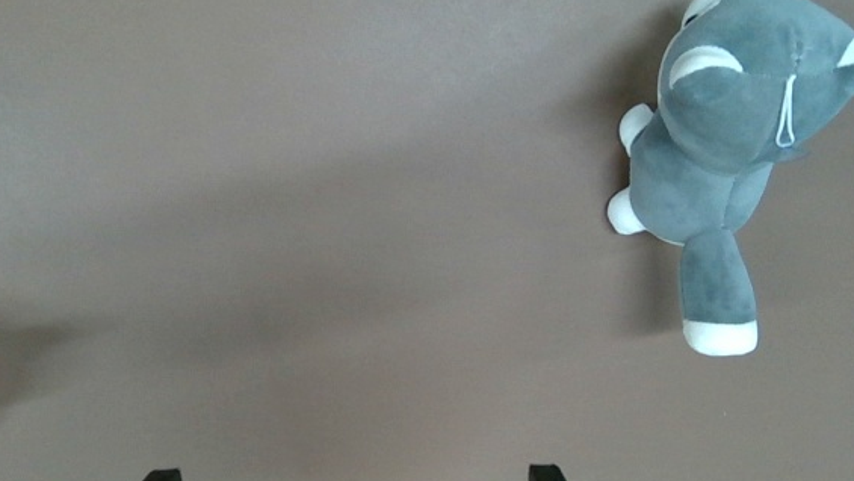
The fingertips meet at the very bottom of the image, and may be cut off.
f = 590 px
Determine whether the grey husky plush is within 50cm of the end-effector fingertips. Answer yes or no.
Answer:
Yes.
